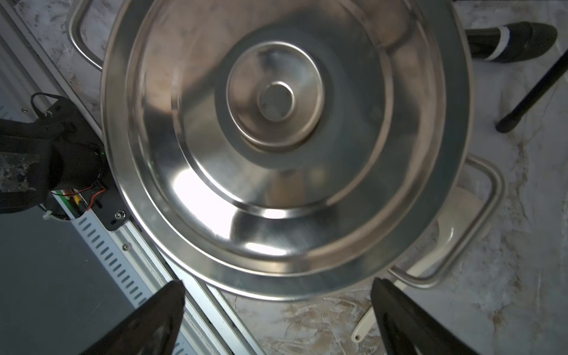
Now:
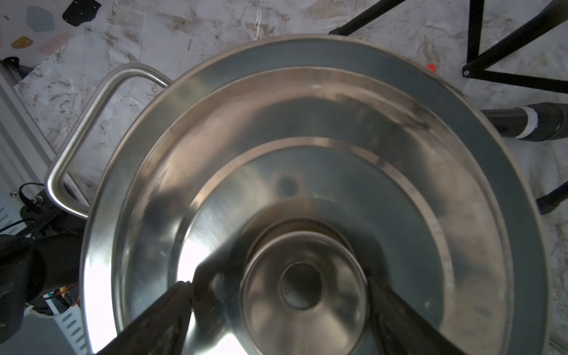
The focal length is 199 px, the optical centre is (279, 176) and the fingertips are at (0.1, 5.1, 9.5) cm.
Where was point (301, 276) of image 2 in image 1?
[276, 97]
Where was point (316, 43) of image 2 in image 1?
out of view
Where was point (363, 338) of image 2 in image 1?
[324, 122]
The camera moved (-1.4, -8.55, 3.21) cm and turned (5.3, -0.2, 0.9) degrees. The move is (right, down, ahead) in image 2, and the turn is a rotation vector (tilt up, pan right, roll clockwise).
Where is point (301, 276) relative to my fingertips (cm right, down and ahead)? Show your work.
Same point in image 1: (276, 97)
Lens distortion: small, but non-square pixels can throw off triangulation
Estimated depth ≈ 9.5 cm
Right of the camera ≈ 1.0 cm
Down from the camera ≈ 4.5 cm
From the fingertips = (right, down, depth) − fingertips = (1.0, 4.5, 9.5) − (0.1, 5.1, 9.5) = (0.9, -0.6, 0.0) cm
Would the fingertips close on that exact spot? yes
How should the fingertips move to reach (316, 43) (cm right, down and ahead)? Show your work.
Same point in image 1: out of view, so can't triangulate
Estimated depth ≈ 10.6 cm
Right of the camera ≈ 1.9 cm
Down from the camera ≈ -6.6 cm
From the fingertips = (right, down, depth) − fingertips = (1.9, -6.6, 10.6) − (0.1, 5.1, 9.5) = (1.8, -11.7, 1.1) cm
Would the fingertips close on that exact spot? no
